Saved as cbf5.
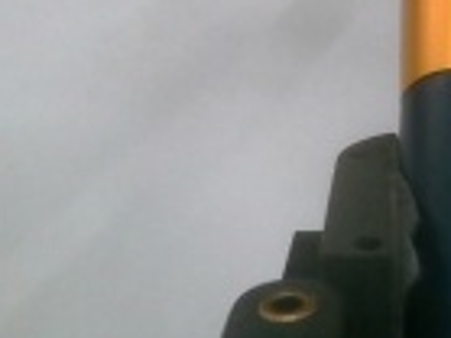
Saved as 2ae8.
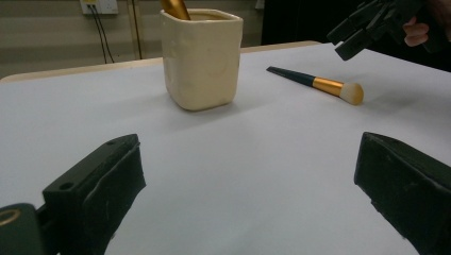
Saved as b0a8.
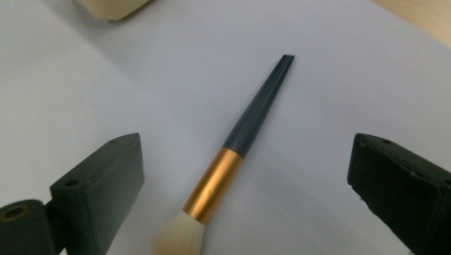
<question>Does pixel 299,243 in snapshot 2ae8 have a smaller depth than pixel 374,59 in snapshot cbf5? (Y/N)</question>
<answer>Y.</answer>
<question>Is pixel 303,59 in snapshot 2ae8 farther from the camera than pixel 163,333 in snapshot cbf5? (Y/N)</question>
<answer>Y.</answer>
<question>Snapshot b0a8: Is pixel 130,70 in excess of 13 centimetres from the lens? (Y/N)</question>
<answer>Y.</answer>
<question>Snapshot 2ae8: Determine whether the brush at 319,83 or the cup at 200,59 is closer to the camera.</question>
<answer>The cup.</answer>
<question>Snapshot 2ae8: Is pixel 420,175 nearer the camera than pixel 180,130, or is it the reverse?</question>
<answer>Pixel 420,175.</answer>
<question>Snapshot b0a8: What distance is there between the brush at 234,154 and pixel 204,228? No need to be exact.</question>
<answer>5 centimetres.</answer>
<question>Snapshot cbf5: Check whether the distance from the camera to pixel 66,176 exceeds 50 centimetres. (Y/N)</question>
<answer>N.</answer>
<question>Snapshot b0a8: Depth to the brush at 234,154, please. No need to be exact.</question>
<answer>15 centimetres.</answer>
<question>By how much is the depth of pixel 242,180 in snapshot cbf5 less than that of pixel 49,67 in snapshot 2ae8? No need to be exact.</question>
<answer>95 centimetres.</answer>
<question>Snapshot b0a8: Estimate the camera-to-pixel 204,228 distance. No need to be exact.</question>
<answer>15 centimetres.</answer>
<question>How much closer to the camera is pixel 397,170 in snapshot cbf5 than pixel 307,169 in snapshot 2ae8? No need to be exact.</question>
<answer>14 centimetres.</answer>
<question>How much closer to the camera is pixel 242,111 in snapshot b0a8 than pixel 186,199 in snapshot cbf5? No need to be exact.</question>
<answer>6 centimetres.</answer>
